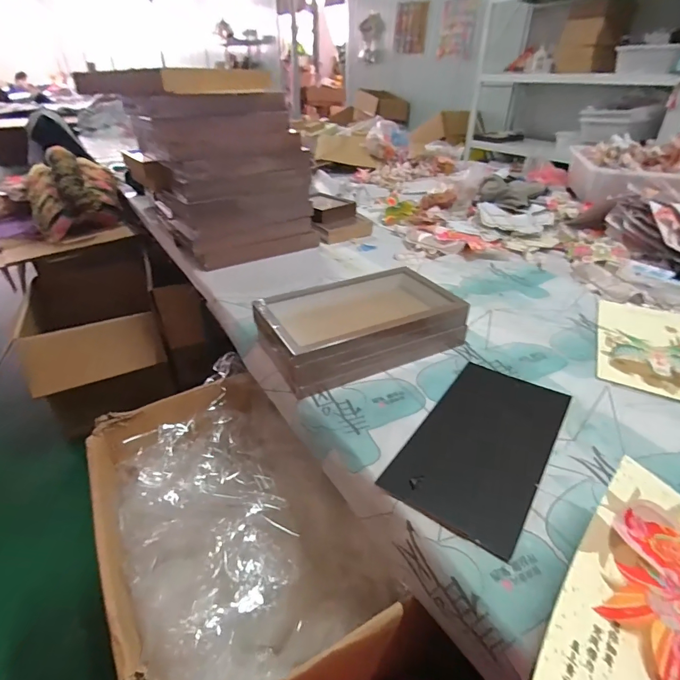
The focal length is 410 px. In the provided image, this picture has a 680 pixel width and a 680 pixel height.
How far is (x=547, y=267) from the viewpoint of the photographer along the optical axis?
1.11 meters

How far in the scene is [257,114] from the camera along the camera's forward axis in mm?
1066

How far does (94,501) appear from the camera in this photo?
1.969 feet

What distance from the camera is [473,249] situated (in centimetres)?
117.0

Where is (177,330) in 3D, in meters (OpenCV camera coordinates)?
(-0.530, -0.032, 1.337)

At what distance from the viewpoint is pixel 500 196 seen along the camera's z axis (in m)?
1.49

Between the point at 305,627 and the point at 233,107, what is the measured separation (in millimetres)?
1126

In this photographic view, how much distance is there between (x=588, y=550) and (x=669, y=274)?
94.9 centimetres

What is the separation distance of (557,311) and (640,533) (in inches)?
23.99

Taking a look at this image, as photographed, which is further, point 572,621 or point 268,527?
point 268,527

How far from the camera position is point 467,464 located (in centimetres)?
55.3

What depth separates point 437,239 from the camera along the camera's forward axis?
4.072 feet

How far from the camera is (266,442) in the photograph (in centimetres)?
77.1

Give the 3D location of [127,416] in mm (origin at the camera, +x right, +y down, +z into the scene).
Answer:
(-392, 141, 754)

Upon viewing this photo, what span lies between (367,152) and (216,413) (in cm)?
192.4

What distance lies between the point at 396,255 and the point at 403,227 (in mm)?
222

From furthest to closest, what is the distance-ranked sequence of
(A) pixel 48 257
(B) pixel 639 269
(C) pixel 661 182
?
(A) pixel 48 257 > (C) pixel 661 182 > (B) pixel 639 269

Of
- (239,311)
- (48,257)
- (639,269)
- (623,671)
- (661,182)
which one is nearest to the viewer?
(623,671)

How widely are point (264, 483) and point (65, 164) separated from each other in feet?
5.52

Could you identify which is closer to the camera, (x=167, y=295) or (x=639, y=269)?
(x=639, y=269)

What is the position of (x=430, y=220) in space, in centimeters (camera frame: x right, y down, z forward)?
(30.5, -40.2, 137.3)

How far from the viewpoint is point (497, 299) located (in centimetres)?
95.6
